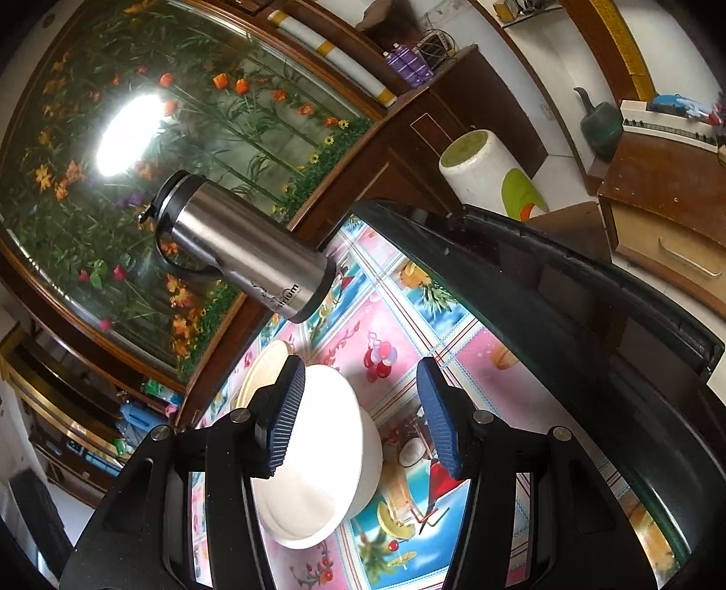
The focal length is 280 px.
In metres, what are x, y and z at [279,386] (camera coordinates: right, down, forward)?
(-0.030, 0.034, 0.099)

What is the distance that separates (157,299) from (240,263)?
117.3cm

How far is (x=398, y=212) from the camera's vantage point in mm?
392

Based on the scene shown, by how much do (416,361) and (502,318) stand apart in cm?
7.8

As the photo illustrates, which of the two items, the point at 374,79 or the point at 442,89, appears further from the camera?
the point at 374,79

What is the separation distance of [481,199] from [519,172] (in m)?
0.210

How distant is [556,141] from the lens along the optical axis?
1005mm

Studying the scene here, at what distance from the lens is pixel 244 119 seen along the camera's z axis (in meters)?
0.977

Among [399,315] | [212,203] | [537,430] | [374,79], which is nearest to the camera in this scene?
[537,430]

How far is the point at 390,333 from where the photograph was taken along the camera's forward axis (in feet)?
0.866

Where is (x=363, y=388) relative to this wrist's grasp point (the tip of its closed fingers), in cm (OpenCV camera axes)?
(0.3, 4.8, 12.2)

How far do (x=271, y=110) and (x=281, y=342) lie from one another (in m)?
1.135

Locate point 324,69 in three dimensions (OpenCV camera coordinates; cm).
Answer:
(-15.0, -96.4, 89.1)

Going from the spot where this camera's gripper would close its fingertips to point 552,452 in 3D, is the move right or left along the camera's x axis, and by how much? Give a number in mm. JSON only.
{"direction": "right", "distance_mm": 54}

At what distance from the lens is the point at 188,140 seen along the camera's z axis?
92.7cm

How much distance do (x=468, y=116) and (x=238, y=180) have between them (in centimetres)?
105.2

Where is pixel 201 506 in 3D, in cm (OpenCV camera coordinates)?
(-32.6, 43.3, 38.6)

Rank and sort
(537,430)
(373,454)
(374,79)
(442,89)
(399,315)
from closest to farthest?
(537,430) < (373,454) < (399,315) < (442,89) < (374,79)

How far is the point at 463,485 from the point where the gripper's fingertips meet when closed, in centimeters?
9.7

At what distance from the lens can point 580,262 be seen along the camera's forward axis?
0.188 metres

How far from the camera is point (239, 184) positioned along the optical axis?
1.099 meters

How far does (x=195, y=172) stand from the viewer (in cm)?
100.8

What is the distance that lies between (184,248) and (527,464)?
431 millimetres

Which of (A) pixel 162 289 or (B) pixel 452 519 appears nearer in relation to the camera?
(B) pixel 452 519

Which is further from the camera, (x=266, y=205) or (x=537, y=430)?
(x=266, y=205)

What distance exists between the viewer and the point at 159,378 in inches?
49.64

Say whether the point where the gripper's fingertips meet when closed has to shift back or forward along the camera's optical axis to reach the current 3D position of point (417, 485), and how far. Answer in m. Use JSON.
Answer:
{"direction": "forward", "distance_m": 0.024}
